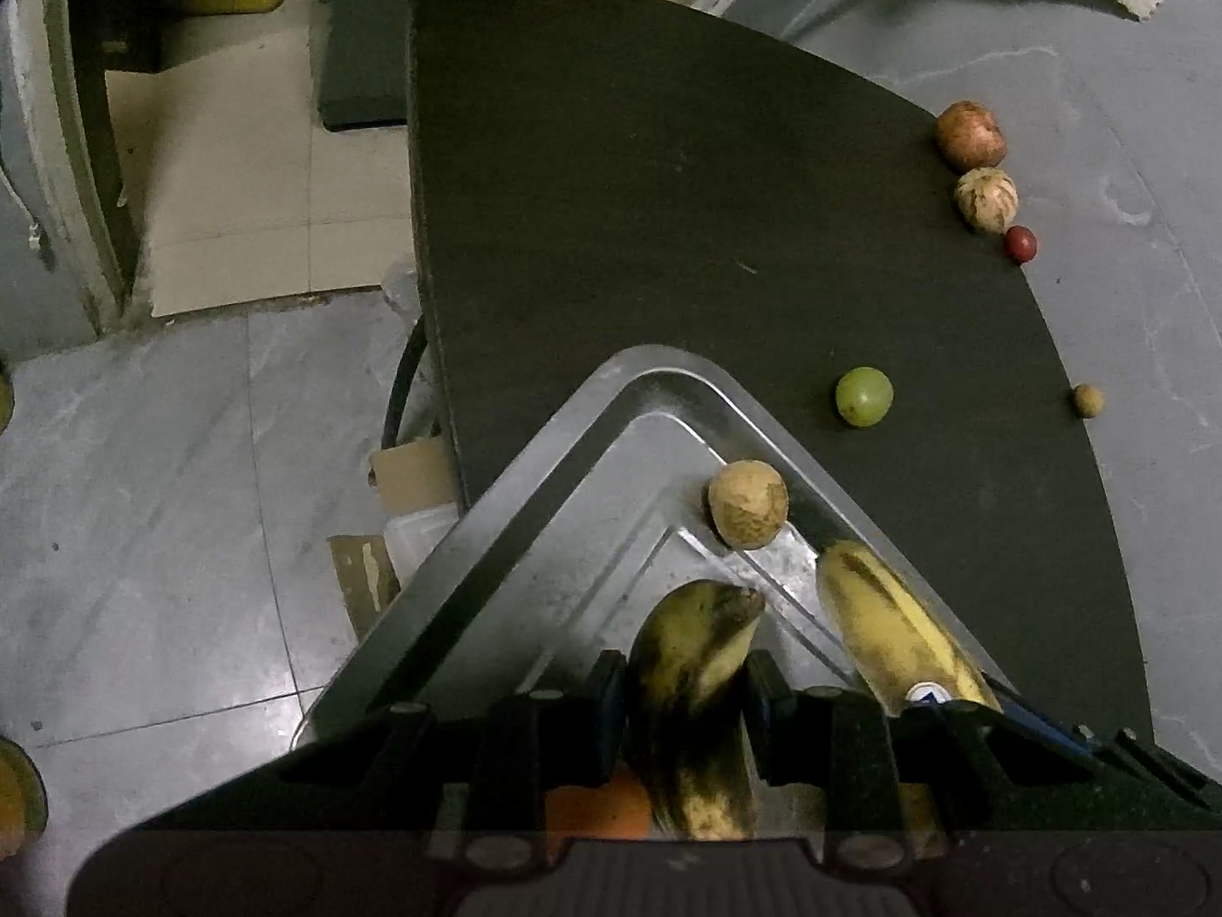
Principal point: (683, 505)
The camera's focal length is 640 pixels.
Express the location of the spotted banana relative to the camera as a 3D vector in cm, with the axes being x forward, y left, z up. (13.2, -0.2, -3.4)
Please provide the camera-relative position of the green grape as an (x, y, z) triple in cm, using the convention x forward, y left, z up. (26.2, -7.6, 5.1)
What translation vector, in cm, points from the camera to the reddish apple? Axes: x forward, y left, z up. (41.3, -23.1, 30.9)
